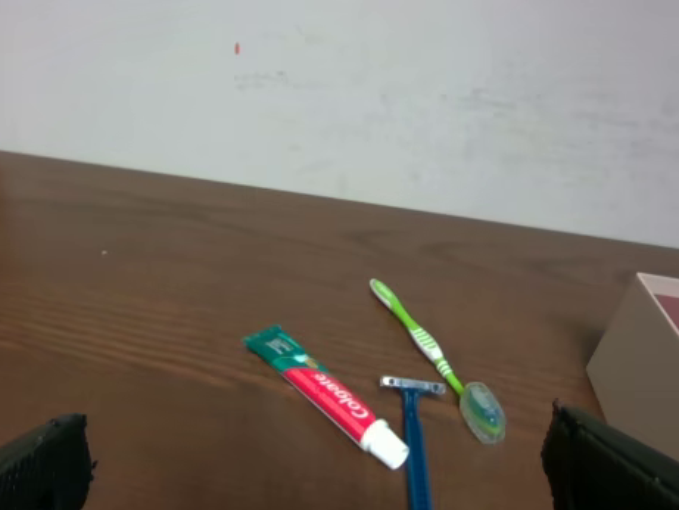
Relative to the green toothbrush @ 424,342, does the gripper go away from or toward it when sliding slightly right in the camera's view?
Toward
Scanning the camera image from right to left, does the green toothbrush @ 424,342 show up earlier than the gripper?
Yes
If the gripper slid straight sideways into the razor @ 413,441, which side of the razor @ 413,441, as the camera sees it, would take the hit, left or right?
Left
